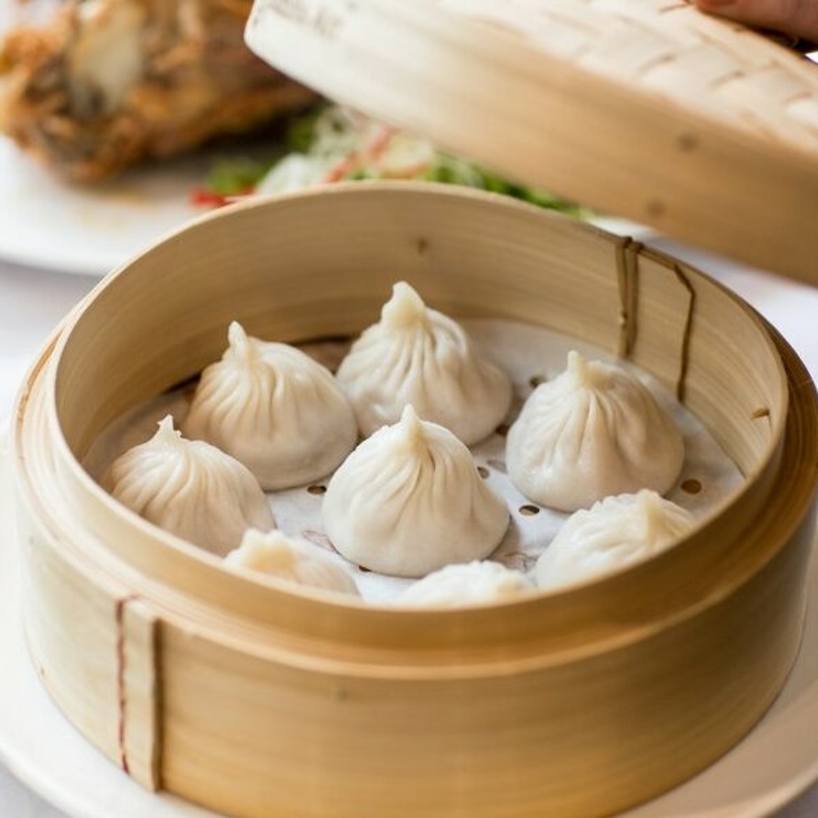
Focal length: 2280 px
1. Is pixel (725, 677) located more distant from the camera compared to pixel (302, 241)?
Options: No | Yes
No
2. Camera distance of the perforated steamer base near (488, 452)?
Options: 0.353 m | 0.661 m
0.661 m
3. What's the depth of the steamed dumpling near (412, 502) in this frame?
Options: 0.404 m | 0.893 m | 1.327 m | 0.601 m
0.601 m
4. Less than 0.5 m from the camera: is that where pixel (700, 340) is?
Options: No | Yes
No
